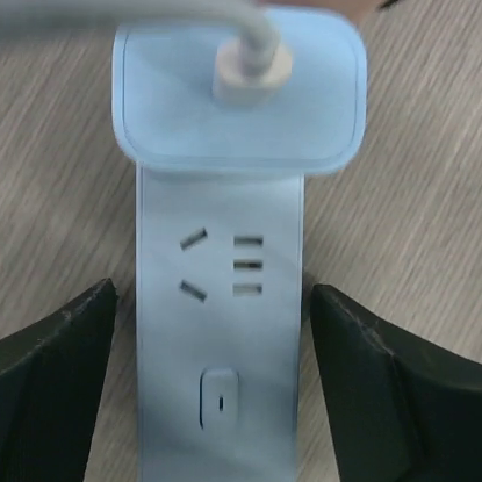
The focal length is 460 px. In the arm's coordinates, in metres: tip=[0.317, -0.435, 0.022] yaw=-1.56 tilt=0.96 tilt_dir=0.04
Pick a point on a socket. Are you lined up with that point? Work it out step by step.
Socket: at (221, 351)
Going straight down, the gripper lands at: (217, 292)
Error right in the picture ≈ 0.002 m
Error up in the picture ≈ -0.015 m
Picture right, in the arm's axes = (cos(yaw), sin(yaw)) = (cos(-1.56), sin(-1.56)) = (0.011, -1.000)
Picture up, in the arm's axes = (-sin(yaw), cos(yaw)) = (1.000, 0.011)
Move = error right × picture right + error up × picture up = 0.002 × (0.011, -1.000) + (-0.015) × (1.000, 0.011) = (-0.015, -0.002) m
Goal = tip + move = (0.317, -0.435) + (-0.015, -0.002) = (0.302, -0.437) m
Distance to move = √((-0.015)² + (-0.002)²) = 0.015 m
Lined up (within 0.02 m)? 0.015 < 0.02, so yes
